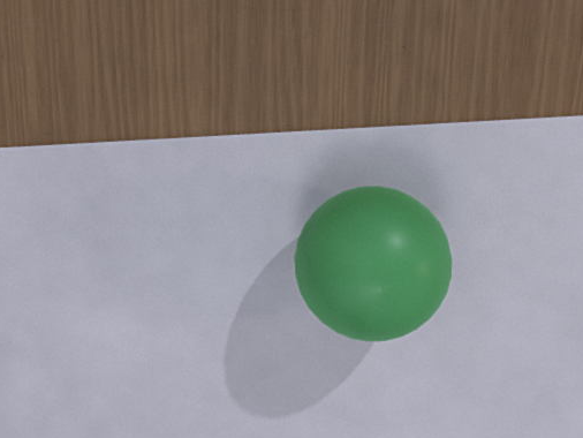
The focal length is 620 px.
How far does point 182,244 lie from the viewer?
299 mm

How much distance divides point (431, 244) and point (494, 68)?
0.323ft

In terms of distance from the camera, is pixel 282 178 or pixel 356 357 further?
pixel 356 357

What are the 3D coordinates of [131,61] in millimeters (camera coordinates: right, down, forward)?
(-73, -72, 282)

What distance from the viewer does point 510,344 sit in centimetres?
31.5

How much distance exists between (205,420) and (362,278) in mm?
136

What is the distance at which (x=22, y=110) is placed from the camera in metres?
0.285

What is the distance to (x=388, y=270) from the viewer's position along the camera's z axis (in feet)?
0.773

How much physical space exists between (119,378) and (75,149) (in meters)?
0.118

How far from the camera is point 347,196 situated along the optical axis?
10.07 inches

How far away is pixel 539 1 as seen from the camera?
28.3 centimetres

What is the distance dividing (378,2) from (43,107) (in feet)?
0.530

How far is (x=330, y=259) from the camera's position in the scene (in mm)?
242

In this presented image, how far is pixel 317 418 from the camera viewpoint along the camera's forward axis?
32.0 centimetres

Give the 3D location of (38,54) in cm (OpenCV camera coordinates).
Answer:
(-11.6, -7.6, 28.0)
